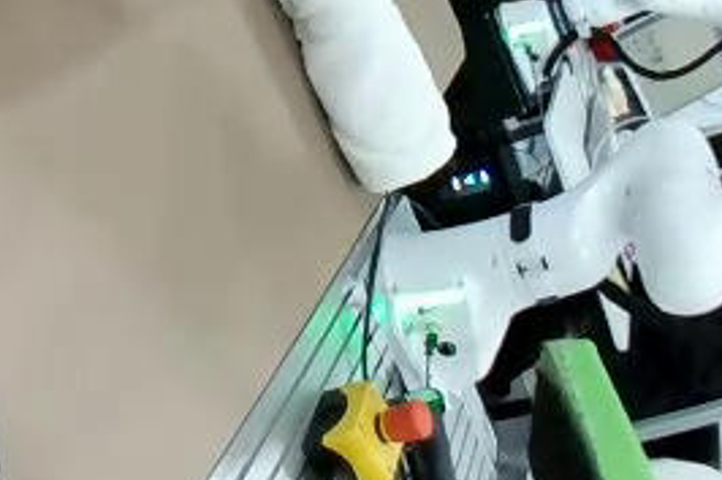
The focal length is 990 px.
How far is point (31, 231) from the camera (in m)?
0.421
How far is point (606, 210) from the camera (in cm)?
100.5
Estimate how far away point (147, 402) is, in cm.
45.1
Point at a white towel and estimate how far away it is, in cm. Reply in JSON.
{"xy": [367, 66], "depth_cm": 71.2}
